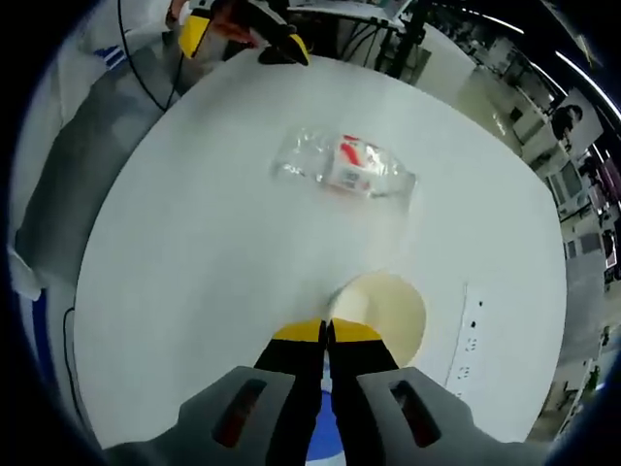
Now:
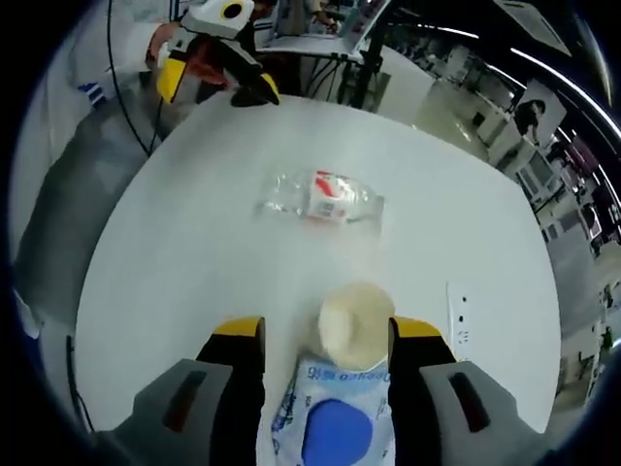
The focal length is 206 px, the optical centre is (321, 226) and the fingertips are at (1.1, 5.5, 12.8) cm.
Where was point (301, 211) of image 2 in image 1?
[321, 177]
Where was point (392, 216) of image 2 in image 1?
[422, 196]
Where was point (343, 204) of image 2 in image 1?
[369, 175]
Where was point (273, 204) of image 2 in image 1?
[290, 167]
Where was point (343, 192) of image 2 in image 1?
[370, 163]
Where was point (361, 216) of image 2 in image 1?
[388, 192]
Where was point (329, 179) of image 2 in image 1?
[356, 145]
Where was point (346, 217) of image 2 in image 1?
[371, 191]
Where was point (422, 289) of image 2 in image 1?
[441, 285]
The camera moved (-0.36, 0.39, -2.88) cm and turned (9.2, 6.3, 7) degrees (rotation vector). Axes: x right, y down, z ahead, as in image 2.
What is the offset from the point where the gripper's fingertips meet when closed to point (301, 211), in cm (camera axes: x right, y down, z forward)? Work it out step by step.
In image 1: (321, 177)
Lens distortion: small
Corrected for the turn = (321, 177) rotated by (-9.2, -6.3, -7) degrees = (295, 212)
Disparity in x = 295 - 301 = -6 px, too small to triangulate
Estimated depth: about 27.4 cm
Right of the camera: about -2.8 cm
Down from the camera: about -2.1 cm
Offset = (right, down, depth) - fingertips = (-2.8, -2.1, 27.4) - (1.1, 5.5, 12.8) = (-3.9, -7.6, 14.6) cm
Would the fingertips close on that exact spot? no
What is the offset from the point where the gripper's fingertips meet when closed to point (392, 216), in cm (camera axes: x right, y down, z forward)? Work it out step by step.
In image 1: (422, 196)
Lens distortion: small
Corrected for the turn = (422, 196) rotated by (-9.2, -6.3, -7) degrees = (392, 220)
Disparity in y = 220 - 216 = 4 px, too small to triangulate
Estimated depth: about 31.3 cm
Right of the camera: about 11.3 cm
Down from the camera: about -1.7 cm
Offset = (right, down, depth) - fingertips = (11.3, -1.7, 31.3) - (1.1, 5.5, 12.8) = (10.2, -7.2, 18.5) cm
Would the fingertips close on that exact spot? no
